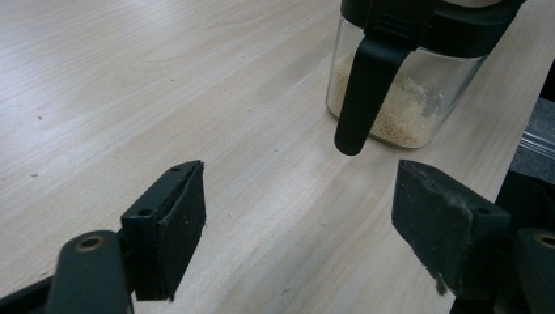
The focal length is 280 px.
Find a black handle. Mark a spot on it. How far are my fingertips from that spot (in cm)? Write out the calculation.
Where the fingertips would meet: at (303, 173), depth ≈ 11.2 cm
Black handle: at (380, 55), depth ≈ 11.5 cm
Ahead = object depth - fingertip depth = 11.5 - 11.2 = 0.3 cm
Right of the fingertips ≈ 3.2 cm
Down from the fingertips ≈ -4.8 cm
Straight-line distance = √(ahead² + right² + down²) = √(0.3² + 3.2² + (-4.8)²) = 5.8 cm
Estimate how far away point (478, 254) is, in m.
0.067
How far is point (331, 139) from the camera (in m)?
0.184
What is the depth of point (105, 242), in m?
0.064
